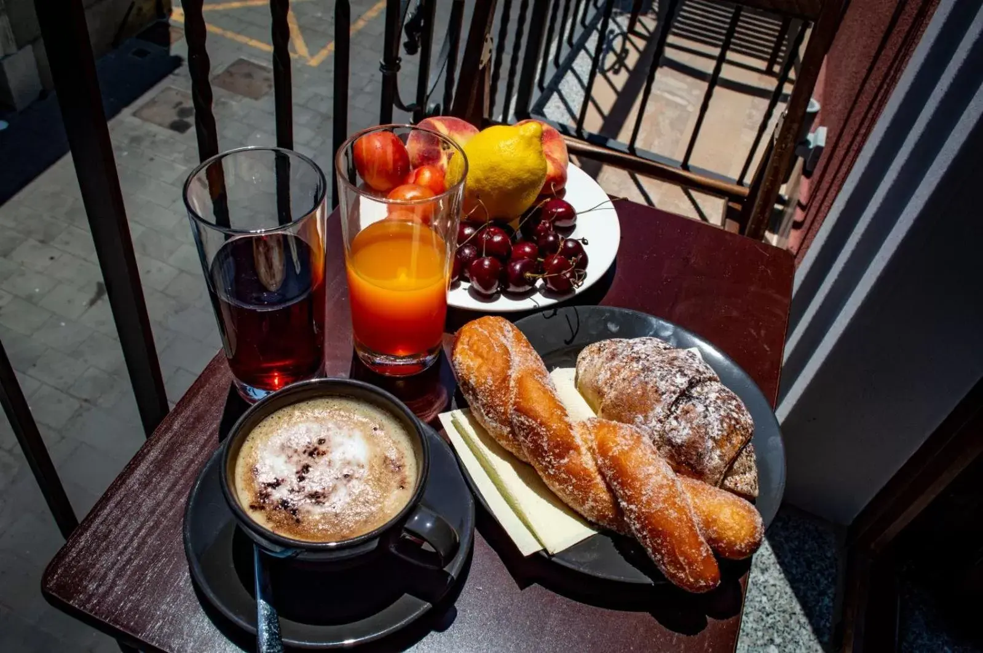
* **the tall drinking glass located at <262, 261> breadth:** 7.0 centimeters.
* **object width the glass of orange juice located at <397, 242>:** 6.6 centimeters.
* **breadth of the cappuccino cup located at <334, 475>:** 9.3 centimeters.
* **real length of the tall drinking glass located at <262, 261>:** 14.1 centimeters.
